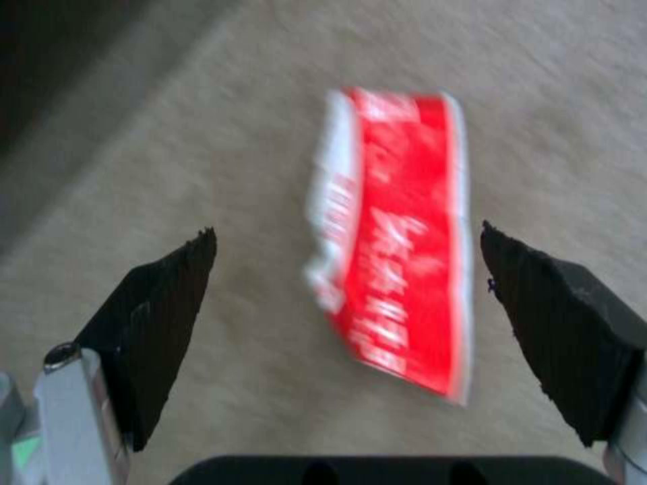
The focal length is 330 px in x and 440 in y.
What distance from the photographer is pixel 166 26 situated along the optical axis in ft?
1.24

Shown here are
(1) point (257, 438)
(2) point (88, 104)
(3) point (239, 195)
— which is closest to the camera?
(1) point (257, 438)

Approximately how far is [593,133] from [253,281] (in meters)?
0.25

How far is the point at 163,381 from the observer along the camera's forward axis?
0.09m

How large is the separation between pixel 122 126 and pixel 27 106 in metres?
0.18

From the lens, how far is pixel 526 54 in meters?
0.24

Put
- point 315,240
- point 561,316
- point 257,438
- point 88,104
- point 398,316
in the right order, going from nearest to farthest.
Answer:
point 561,316 → point 398,316 → point 257,438 → point 315,240 → point 88,104

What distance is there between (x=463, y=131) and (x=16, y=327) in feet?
1.37

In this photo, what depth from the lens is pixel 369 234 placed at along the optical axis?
0.667 ft

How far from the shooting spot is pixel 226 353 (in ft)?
0.83

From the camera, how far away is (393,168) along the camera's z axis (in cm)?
22.6

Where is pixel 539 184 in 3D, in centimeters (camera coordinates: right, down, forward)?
(14.2, -2.7, 21.4)

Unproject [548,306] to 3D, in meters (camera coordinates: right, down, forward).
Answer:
(0.063, 0.014, 0.091)

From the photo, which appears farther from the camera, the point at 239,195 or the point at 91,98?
the point at 91,98

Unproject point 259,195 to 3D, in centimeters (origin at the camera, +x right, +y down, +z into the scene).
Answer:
(-5.7, -2.9, 28.5)

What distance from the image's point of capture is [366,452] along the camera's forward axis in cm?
20.7

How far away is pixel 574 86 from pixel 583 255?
93mm

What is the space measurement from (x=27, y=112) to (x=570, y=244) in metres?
0.58

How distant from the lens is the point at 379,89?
27.3 cm

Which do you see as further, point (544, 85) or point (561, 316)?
point (544, 85)

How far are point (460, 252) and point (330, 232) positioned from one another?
0.282 ft

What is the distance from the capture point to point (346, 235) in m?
0.19

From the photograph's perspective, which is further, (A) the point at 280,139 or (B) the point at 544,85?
(A) the point at 280,139
